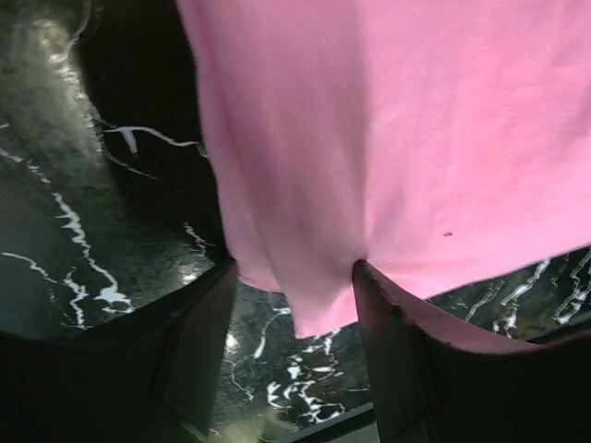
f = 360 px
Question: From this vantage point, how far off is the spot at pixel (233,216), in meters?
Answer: Close to 0.135 m.

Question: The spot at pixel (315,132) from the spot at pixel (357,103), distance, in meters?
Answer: roughly 0.017 m

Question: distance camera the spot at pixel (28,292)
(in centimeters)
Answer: Close to 13.0 cm.

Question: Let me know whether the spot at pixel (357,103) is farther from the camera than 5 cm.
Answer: yep

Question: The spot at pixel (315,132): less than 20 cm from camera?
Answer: yep

